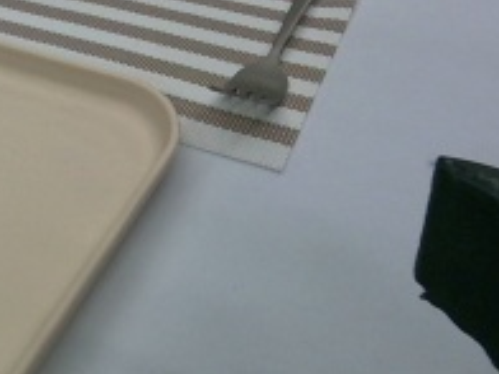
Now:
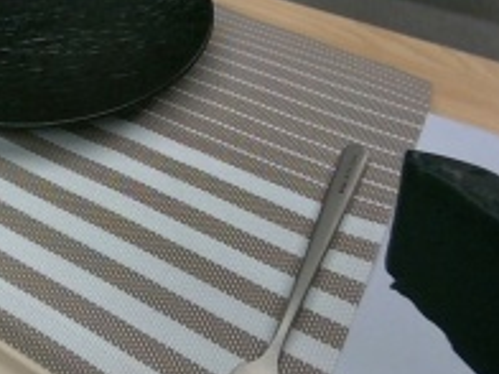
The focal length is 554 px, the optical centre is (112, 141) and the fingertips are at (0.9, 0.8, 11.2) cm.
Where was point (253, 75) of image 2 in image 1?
out of view
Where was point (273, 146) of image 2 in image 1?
out of view
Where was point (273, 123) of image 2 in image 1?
out of view
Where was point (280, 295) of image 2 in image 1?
[272, 32]
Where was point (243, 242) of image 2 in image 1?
[233, 7]
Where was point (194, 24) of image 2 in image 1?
out of view
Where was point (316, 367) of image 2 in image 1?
[311, 67]
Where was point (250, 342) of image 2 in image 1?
[251, 57]
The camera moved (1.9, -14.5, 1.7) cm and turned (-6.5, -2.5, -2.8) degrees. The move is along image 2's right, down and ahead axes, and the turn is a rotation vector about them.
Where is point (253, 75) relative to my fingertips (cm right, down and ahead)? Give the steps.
Match in image 1: out of view, so can't triangulate
Depth ≈ 33.5 cm
Right of the camera = (x − centre x) × depth ÷ focal length = (253 − 112) × 33.5 ÷ 554 = 8.5 cm
Down from the camera = (y − centre y) × depth ÷ focal length = (75 − 141) × 33.5 ÷ 554 = -4.0 cm
From the fingertips = (right, down, depth) − fingertips = (8.5, -4.0, 33.5) − (0.9, 0.8, 11.2) = (7.6, -4.8, 22.3) cm
Between the fingers? no
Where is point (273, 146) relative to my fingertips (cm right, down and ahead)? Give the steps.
Match in image 1: out of view, so can't triangulate
Depth ≈ 29.7 cm
Right of the camera = (x − centre x) × depth ÷ focal length = (273 − 112) × 29.7 ÷ 554 = 8.6 cm
Down from the camera = (y − centre y) × depth ÷ focal length = (146 − 141) × 29.7 ÷ 554 = 0.3 cm
From the fingertips = (right, down, depth) − fingertips = (8.6, 0.3, 29.7) − (0.9, 0.8, 11.2) = (7.7, -0.5, 18.5) cm
Between the fingers? no
